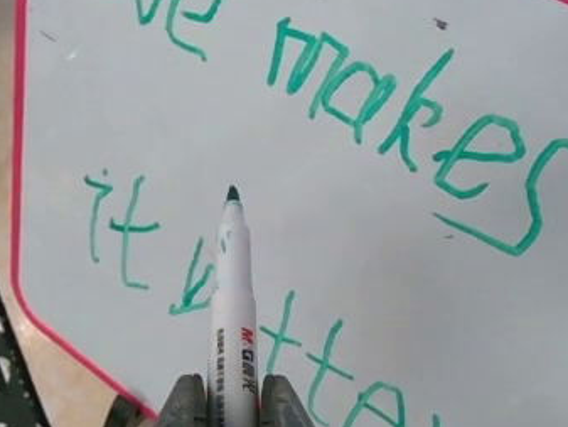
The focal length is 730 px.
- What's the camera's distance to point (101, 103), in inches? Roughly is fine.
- 13 in from the camera.
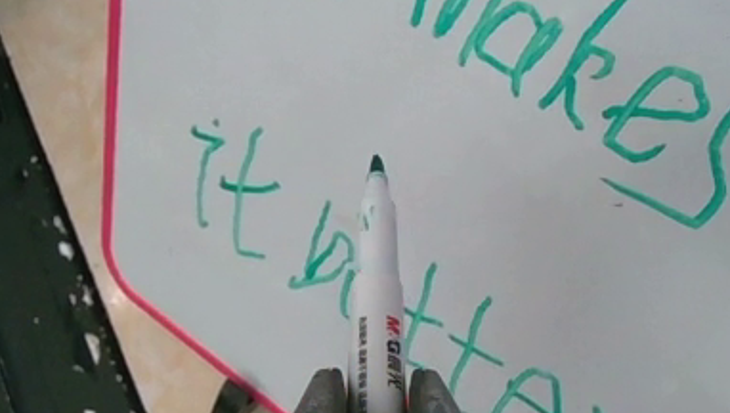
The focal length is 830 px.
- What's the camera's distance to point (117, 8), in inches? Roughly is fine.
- 14 in from the camera.
